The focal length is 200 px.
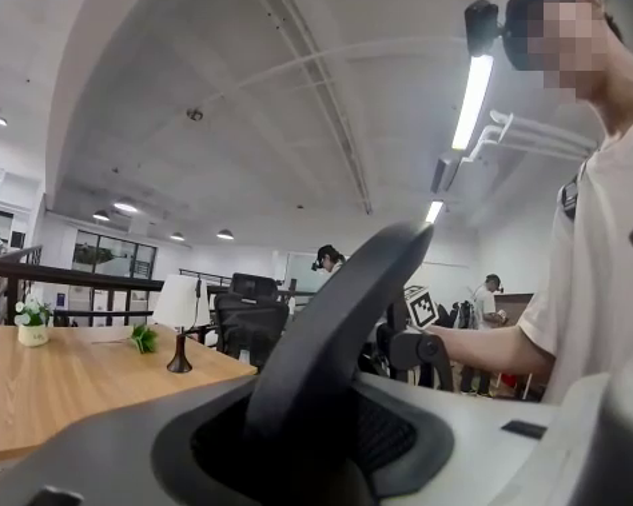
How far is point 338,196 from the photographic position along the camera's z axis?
201.95 inches

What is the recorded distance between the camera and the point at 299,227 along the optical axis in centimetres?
581.2

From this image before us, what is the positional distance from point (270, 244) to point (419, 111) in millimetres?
4694

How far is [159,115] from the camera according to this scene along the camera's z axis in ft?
7.798

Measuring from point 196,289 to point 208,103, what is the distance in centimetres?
309.8

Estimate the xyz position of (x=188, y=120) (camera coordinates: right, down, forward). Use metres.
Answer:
(-1.997, -2.229, 2.630)

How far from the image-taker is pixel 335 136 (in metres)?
2.865

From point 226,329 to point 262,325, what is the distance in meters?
0.268

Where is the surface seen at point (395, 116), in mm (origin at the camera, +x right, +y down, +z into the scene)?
(1073, -1808, 2386)

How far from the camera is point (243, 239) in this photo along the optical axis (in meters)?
5.910

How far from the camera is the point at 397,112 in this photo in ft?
7.601

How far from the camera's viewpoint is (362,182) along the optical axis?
405.5cm

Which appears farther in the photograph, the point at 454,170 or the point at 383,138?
the point at 383,138

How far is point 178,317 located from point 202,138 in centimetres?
378.6

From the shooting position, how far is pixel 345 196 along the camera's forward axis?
510.1 centimetres

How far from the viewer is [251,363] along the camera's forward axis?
47.46 inches

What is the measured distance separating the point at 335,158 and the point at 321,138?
0.568 m

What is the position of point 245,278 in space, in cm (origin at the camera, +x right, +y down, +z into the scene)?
(-46.2, 16.1, 124.2)

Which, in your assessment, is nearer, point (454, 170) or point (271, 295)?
point (271, 295)

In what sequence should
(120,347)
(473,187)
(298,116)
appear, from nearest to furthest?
(120,347)
(298,116)
(473,187)

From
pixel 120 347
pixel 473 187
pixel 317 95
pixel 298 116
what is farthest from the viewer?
pixel 473 187

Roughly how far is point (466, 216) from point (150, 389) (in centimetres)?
576.3
